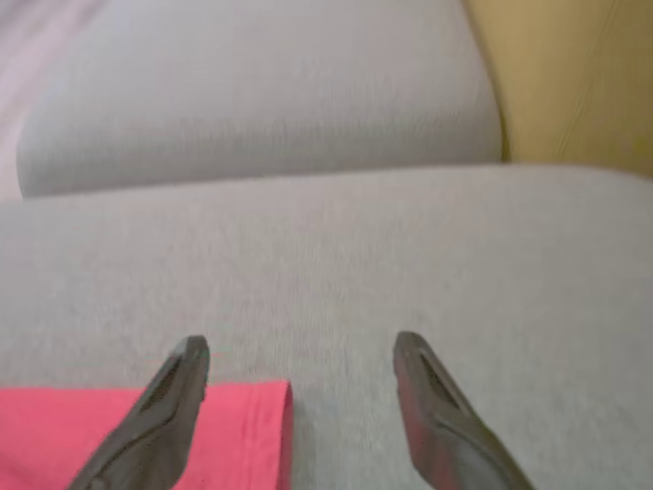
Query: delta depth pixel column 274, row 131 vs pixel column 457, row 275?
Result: roughly 22 cm
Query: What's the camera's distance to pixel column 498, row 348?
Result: roughly 24 cm
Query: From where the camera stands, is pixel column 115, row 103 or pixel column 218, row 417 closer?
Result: pixel column 218, row 417
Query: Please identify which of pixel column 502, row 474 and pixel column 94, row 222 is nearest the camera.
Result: pixel column 502, row 474
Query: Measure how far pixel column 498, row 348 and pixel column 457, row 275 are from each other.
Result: roughly 5 cm
